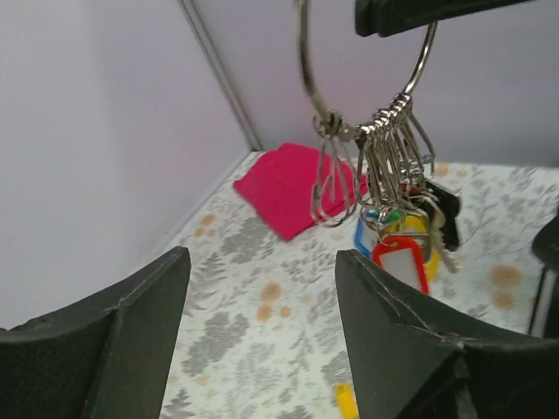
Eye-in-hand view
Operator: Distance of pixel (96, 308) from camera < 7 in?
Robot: Yes.
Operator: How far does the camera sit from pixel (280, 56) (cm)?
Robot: 83.8 cm.
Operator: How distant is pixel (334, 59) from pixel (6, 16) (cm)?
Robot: 58.7 cm.
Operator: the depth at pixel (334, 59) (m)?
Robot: 0.775 m.
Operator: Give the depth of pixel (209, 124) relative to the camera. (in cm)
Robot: 96.7 cm.
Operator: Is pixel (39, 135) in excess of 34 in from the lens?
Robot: No.
